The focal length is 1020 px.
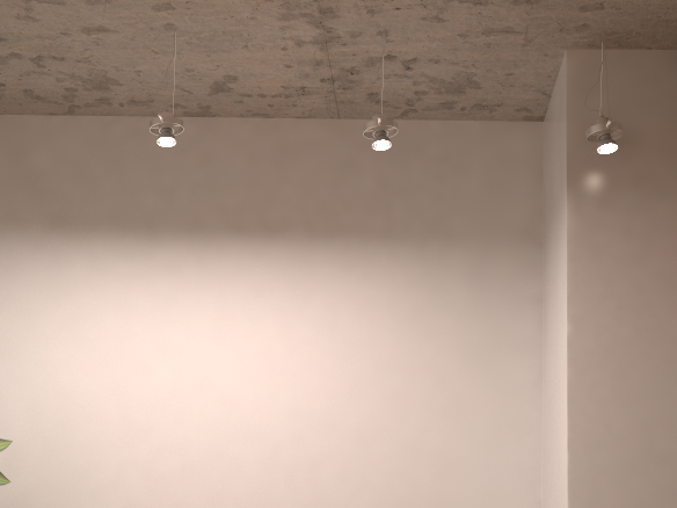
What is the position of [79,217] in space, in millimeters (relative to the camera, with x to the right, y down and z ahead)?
(-1216, -171, 4775)

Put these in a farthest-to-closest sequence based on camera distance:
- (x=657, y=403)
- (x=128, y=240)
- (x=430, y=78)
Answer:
(x=128, y=240) > (x=430, y=78) > (x=657, y=403)

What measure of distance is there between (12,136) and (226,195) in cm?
111

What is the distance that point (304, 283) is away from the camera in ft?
15.1

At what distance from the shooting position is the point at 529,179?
467cm

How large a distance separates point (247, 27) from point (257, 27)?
0.04 meters

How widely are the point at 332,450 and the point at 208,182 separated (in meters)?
1.37

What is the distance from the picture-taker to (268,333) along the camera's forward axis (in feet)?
15.0

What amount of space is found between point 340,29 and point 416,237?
108 cm

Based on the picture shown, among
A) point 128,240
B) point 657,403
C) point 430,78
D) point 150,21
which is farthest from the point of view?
point 128,240

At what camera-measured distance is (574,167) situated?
3.92 metres

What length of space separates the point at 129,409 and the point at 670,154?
2.50 m

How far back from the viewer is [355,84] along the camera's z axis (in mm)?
4444

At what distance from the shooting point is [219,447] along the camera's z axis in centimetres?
444

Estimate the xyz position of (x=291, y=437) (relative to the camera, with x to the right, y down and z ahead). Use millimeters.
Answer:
(-206, 801, 4427)

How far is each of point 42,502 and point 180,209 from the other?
1456mm

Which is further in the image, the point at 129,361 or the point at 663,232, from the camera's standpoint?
the point at 129,361

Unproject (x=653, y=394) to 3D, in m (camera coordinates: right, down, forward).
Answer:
(1.12, 0.50, 3.67)

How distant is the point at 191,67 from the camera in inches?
172

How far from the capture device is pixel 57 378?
457cm

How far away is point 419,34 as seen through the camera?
3.99 meters

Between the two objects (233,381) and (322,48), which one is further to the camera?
(233,381)

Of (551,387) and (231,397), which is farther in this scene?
(231,397)
